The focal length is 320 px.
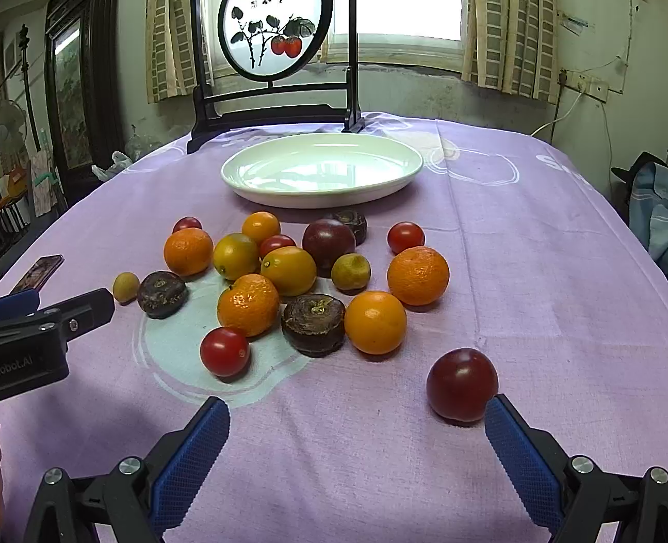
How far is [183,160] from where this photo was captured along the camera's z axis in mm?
537

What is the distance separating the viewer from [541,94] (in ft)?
2.48

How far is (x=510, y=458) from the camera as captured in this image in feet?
0.25

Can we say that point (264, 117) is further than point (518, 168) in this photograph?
Yes

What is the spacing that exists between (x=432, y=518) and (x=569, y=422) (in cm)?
10.0

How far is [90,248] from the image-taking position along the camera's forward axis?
12.95 inches

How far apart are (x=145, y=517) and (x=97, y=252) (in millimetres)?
382

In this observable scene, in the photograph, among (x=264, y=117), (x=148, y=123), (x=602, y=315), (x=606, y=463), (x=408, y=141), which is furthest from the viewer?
(x=148, y=123)

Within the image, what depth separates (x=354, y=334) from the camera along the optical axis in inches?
7.05

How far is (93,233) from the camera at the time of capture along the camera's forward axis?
35.9 cm

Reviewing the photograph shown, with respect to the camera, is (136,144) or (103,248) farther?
(136,144)

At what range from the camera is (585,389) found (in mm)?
145

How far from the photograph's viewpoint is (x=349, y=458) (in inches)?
5.42

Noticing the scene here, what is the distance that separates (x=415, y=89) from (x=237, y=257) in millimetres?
1107

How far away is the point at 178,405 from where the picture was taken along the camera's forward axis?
16.3cm

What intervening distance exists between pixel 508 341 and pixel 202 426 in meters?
0.19

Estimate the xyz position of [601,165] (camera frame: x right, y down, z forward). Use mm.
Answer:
(1071, -483, 905)

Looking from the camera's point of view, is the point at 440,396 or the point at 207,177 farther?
the point at 207,177

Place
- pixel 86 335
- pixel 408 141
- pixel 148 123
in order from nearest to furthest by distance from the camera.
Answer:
pixel 86 335 → pixel 408 141 → pixel 148 123

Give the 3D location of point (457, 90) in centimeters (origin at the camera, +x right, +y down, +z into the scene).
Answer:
(43.6, -69.1, 98.2)

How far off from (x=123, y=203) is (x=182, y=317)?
1.073 ft

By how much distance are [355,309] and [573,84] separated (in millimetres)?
1294

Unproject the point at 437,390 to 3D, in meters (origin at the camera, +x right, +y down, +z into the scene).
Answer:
(0.051, 0.058, 0.144)
